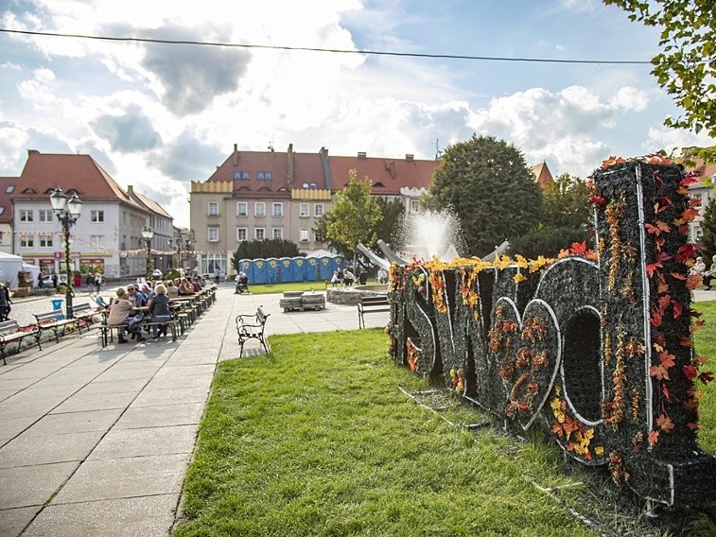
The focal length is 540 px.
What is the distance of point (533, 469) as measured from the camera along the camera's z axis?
188 inches

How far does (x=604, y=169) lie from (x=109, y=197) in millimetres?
62898

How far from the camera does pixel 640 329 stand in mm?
3801

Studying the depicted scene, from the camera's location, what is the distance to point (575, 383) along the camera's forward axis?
479cm

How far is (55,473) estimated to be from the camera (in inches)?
209

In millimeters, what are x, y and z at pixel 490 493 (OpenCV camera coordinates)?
(1087, 1851, 4396)

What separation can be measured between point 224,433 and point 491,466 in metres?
3.05

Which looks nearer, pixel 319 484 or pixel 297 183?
pixel 319 484

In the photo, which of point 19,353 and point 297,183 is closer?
point 19,353

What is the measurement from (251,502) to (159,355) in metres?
8.64

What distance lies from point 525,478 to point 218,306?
22647mm

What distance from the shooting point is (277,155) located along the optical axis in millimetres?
68715

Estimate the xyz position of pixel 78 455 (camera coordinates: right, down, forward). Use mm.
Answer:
(-3001, 2009, 5774)

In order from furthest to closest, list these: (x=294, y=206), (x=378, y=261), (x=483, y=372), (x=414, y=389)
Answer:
1. (x=294, y=206)
2. (x=378, y=261)
3. (x=414, y=389)
4. (x=483, y=372)

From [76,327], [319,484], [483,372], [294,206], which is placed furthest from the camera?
[294,206]

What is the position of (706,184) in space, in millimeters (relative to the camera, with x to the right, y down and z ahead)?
(4511, -1085, 6933)

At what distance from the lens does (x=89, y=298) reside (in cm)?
3395

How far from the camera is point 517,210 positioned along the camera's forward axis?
3847 centimetres

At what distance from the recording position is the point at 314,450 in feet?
17.9

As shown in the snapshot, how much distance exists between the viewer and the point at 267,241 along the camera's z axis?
57.7 m

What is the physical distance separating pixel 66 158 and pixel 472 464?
6725cm

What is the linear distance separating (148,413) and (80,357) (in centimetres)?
611

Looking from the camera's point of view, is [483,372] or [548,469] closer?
[548,469]
